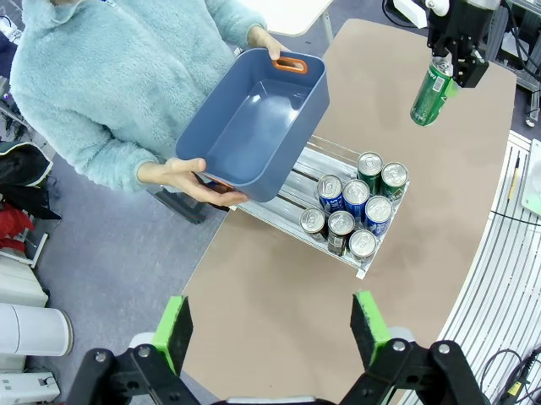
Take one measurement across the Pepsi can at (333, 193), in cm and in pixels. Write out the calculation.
True size ≈ 4.6 cm
Edges: (318, 195), (342, 192)
Size in the image = sqrt((342 - 318)^2 + (195 - 192)^2) = 24 px
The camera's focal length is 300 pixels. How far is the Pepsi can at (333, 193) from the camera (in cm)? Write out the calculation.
Depth = focal length * true size / size in the image = 300 * 4.6 / 24 = 57.5 cm
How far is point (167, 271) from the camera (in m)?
1.799
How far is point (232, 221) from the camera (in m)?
0.777
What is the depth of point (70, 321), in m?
1.893
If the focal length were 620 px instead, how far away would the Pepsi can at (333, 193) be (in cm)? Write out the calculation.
Depth = focal length * true size / size in the image = 620 * 4.6 / 24 = 118.8 cm
